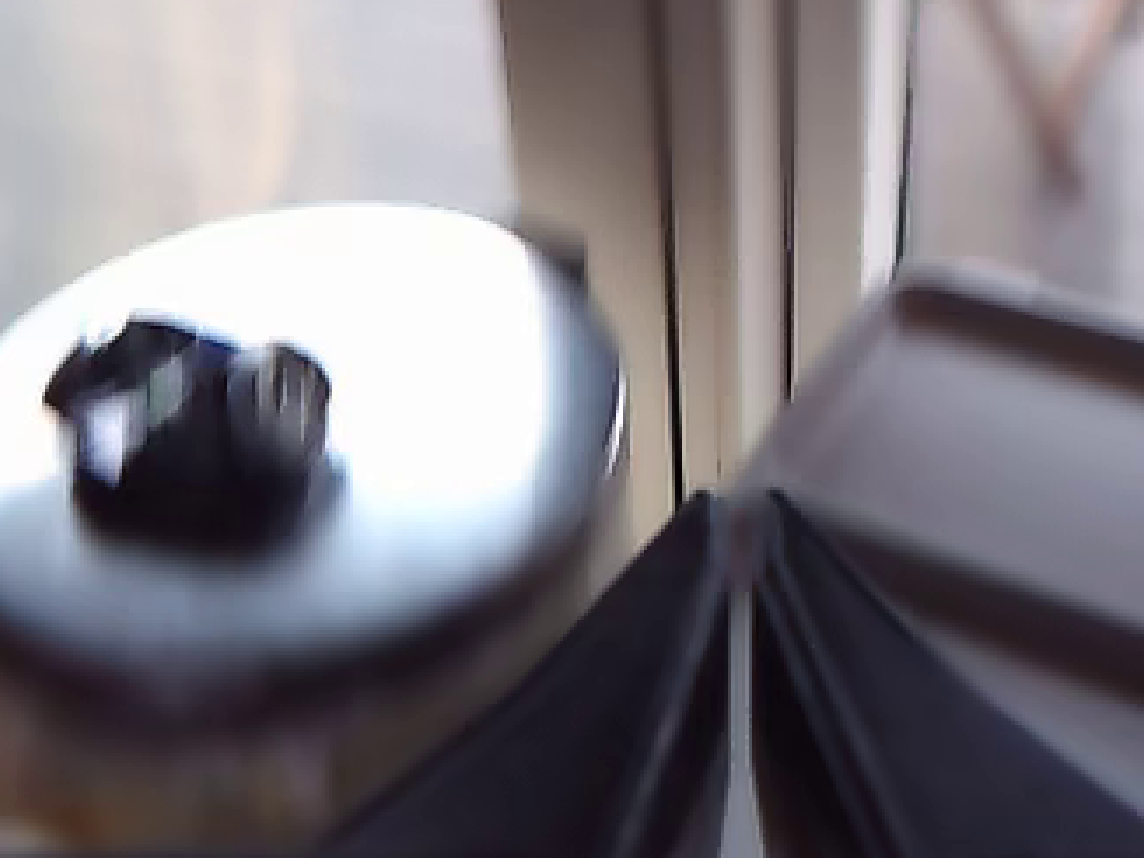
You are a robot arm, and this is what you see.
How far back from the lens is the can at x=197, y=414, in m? 0.634 meters
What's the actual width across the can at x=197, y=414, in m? 0.118 meters
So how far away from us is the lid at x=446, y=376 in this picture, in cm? 72.0 centimeters
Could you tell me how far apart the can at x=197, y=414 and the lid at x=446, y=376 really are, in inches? 4.7 inches
